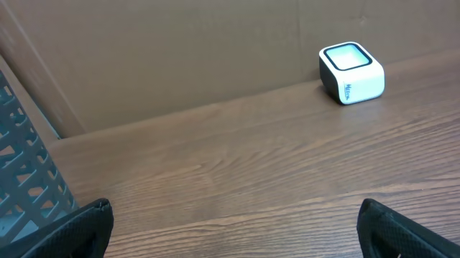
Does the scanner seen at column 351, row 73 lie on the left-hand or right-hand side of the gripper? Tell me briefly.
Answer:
Right, judging by the image.
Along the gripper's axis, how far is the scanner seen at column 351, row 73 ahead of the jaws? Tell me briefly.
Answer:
Roughly 37 cm ahead of the tips.
